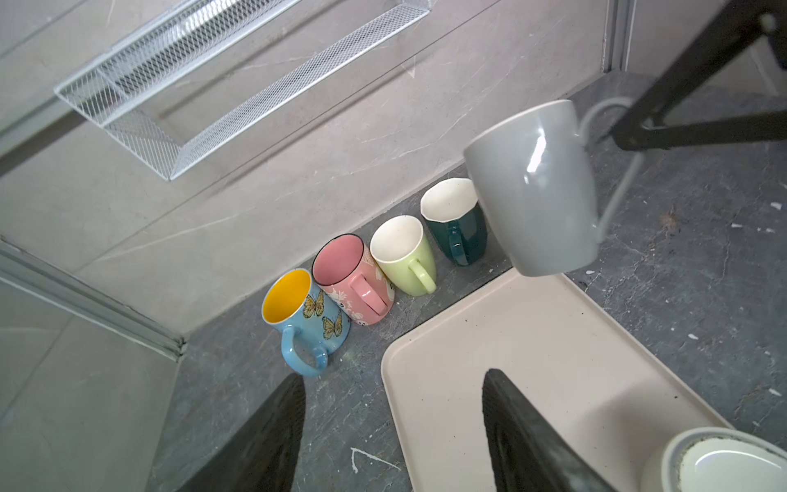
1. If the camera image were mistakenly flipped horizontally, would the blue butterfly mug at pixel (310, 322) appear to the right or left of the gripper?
right
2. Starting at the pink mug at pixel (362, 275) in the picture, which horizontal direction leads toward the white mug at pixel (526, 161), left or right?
right
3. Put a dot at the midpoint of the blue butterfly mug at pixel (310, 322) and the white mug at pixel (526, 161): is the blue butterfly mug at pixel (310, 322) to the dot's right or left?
left
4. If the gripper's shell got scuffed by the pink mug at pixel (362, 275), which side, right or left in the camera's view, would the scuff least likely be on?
right
